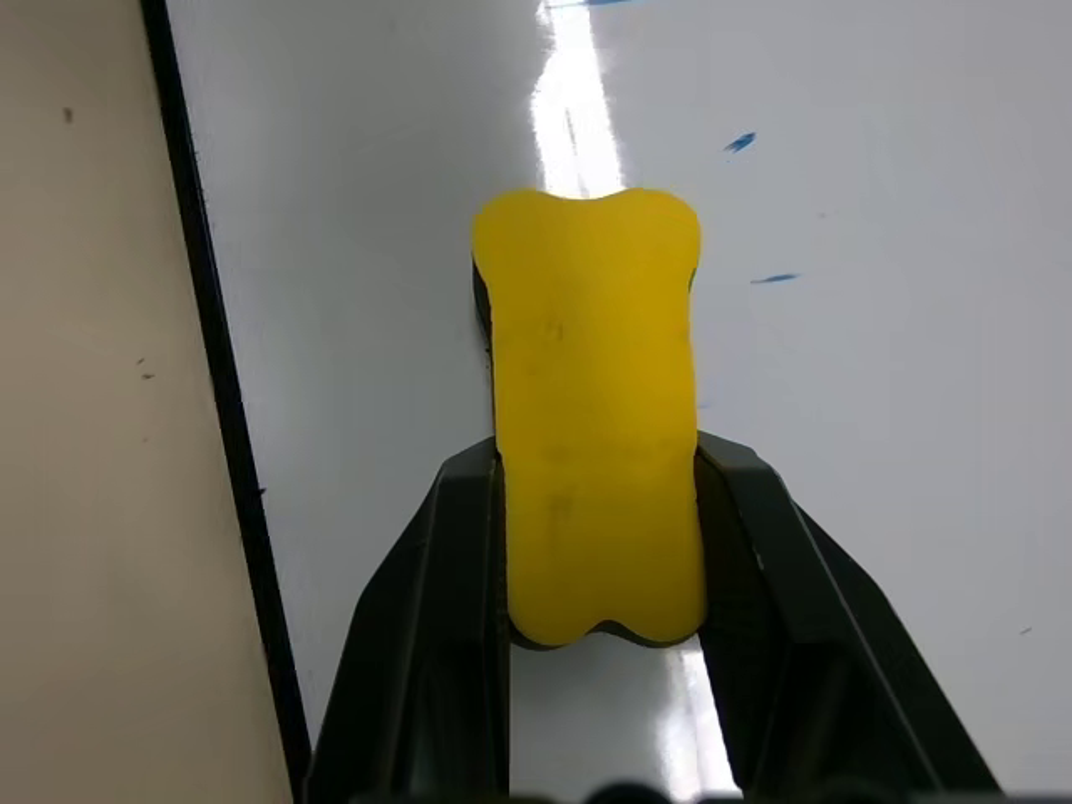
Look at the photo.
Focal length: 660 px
The true length of the eraser, not its pixel size, is six centimetres.
The eraser measures three centimetres across.
From the viewpoint of this photo, the eraser is nine centimetres away.
